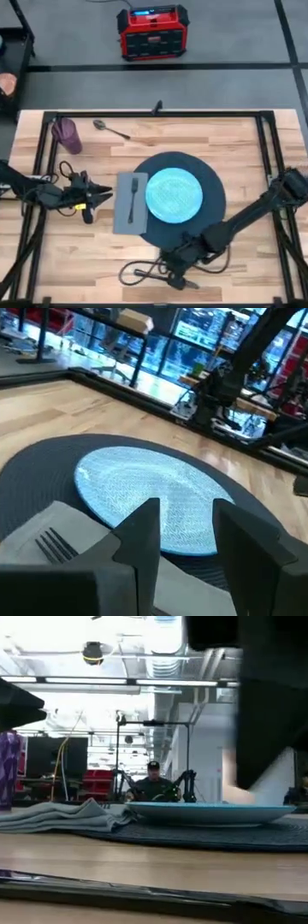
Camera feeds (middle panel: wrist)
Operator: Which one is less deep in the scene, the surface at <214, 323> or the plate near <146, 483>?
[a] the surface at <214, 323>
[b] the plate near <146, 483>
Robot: b
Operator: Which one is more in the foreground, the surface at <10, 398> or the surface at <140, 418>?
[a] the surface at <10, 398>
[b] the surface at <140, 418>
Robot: a
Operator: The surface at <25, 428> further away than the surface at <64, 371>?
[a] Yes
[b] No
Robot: b
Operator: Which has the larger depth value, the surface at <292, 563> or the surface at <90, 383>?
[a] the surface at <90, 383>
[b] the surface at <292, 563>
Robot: a
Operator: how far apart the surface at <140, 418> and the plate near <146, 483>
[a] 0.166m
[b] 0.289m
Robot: b
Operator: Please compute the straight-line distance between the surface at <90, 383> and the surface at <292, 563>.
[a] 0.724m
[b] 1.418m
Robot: a
